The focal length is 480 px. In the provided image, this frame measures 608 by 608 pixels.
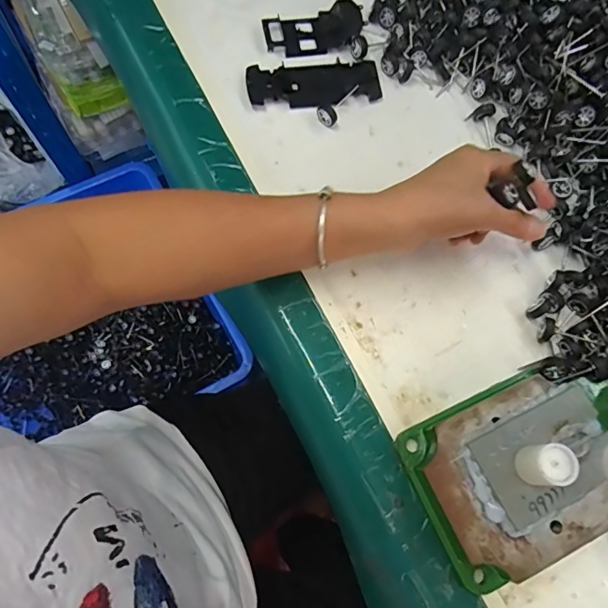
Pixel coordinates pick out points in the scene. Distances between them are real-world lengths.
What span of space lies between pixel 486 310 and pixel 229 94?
0.984 ft

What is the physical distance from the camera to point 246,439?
58.8 centimetres

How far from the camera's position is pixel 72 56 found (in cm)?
74.9

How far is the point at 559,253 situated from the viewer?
16.49 inches

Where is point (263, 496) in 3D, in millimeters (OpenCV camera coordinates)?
(-51, 241, 597)

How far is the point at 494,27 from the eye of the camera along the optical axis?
18.24 inches

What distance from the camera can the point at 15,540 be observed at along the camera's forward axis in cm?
20.1

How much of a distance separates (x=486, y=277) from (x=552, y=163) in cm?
12.3

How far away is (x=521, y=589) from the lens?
33.0 cm

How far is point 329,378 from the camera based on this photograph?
37.4cm

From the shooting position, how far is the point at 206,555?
38.8 cm

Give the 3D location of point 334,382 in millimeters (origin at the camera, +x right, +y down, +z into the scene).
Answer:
(24, 61, 373)

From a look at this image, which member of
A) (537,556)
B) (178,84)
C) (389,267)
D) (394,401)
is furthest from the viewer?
(178,84)

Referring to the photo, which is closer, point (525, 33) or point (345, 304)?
point (345, 304)

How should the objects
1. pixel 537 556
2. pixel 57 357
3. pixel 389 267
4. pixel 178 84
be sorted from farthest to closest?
pixel 57 357
pixel 178 84
pixel 389 267
pixel 537 556

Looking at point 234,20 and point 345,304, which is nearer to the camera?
point 345,304

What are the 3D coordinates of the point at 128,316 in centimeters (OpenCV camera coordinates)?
(-35.8, 2.6, 98.4)

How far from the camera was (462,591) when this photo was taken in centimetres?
32.8

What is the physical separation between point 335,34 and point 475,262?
264mm

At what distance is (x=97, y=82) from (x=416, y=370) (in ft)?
2.414

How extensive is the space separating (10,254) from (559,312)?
15.48 inches

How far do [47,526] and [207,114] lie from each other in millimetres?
358
